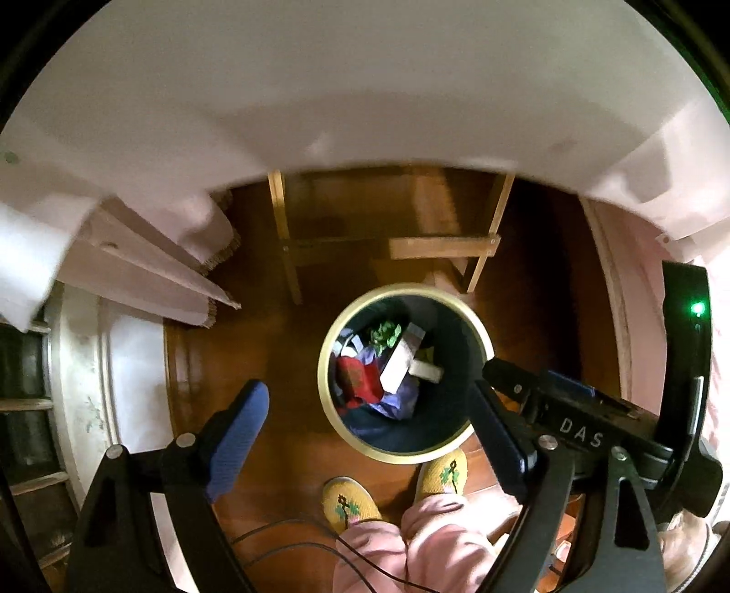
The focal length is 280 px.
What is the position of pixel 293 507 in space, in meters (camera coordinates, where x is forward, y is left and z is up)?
(0.511, 0.162, -0.456)

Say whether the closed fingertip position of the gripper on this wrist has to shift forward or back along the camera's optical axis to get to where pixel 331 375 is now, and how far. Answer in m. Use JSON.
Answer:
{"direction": "forward", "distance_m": 0.262}

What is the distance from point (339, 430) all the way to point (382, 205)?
548 millimetres

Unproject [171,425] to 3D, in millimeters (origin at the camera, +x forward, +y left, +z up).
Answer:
(452, 406, -247)

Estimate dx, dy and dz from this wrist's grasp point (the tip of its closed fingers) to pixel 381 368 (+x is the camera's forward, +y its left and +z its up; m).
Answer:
(0.348, -0.031, -0.069)

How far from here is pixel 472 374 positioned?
0.406 metres

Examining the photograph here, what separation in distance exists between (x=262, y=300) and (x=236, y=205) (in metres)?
0.260

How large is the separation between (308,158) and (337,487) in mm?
593

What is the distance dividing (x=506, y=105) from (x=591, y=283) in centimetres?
64.2

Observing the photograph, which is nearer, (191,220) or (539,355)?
(191,220)

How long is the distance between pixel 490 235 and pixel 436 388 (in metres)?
0.315

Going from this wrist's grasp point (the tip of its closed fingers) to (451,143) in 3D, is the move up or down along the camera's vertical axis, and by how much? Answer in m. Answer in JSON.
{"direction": "up", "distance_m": 0.098}

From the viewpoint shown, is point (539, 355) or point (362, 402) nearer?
point (362, 402)

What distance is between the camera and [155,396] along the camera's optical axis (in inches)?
16.58

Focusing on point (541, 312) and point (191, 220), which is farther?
point (541, 312)

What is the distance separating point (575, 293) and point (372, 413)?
583 mm

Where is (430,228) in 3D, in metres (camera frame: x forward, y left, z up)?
(0.679, -0.169, 0.203)

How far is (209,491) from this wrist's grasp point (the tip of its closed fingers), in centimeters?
8.7

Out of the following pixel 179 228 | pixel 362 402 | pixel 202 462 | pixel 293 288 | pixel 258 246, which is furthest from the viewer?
pixel 258 246

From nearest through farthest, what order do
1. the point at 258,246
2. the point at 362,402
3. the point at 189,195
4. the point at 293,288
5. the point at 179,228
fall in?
the point at 189,195, the point at 179,228, the point at 362,402, the point at 293,288, the point at 258,246

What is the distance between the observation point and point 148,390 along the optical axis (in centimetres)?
39.9

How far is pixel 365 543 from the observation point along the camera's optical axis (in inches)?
14.93

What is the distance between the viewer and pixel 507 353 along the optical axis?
618mm

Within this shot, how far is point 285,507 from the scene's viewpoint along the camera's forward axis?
0.509 meters

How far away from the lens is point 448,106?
0.069 meters

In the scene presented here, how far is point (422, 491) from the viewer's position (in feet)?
1.633

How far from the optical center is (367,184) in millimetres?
684
